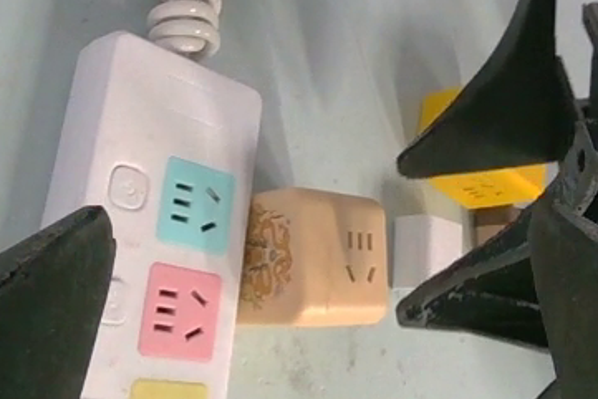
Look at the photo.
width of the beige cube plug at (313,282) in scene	6.4 centimeters.
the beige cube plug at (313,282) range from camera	28.7 centimeters.
